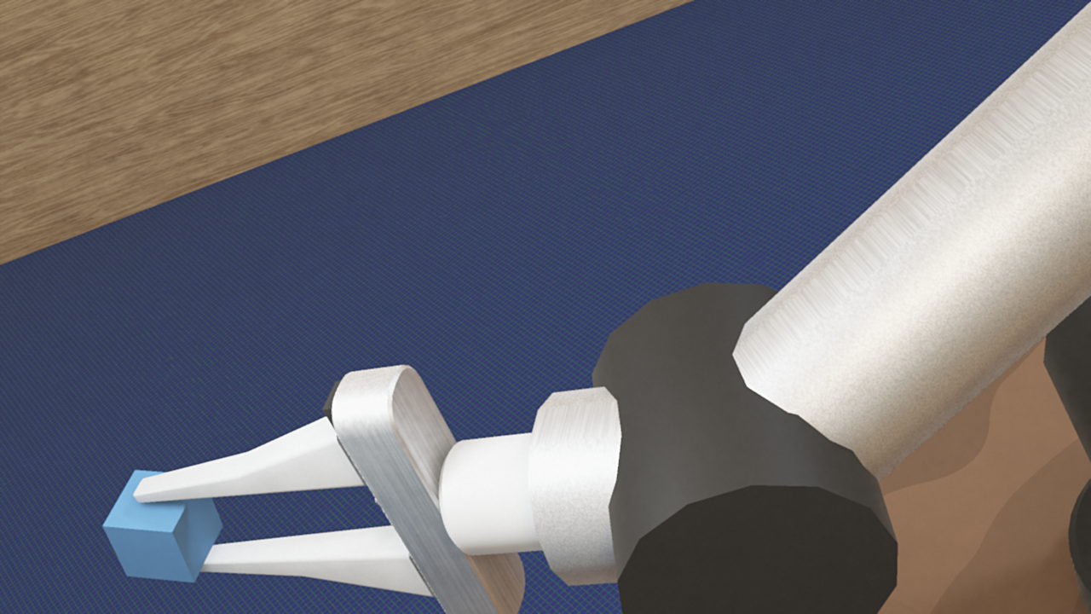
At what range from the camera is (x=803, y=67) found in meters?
2.47

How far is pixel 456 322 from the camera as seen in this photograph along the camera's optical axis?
2.31 metres

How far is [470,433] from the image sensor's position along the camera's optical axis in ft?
6.93

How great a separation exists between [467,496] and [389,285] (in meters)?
1.87

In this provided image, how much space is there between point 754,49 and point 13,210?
1461 mm

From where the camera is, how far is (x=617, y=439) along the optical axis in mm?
565

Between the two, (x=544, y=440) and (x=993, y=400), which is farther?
(x=993, y=400)

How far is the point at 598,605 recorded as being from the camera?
1.80 m

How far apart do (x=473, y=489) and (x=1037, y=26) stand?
1.95m

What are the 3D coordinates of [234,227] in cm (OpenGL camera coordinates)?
(-57.2, 14.7, -277.1)

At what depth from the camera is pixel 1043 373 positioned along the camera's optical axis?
34.92 inches

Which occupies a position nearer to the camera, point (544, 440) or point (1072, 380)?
point (544, 440)

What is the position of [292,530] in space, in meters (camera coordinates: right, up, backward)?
(-0.353, -0.313, -2.103)

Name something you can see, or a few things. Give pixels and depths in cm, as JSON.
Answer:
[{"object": "cube", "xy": [162, 534], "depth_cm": 66.5}]

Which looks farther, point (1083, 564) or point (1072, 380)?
point (1083, 564)

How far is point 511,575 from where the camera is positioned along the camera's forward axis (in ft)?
2.17

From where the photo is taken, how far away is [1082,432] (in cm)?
68.7

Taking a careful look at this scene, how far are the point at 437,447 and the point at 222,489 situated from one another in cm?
10.4
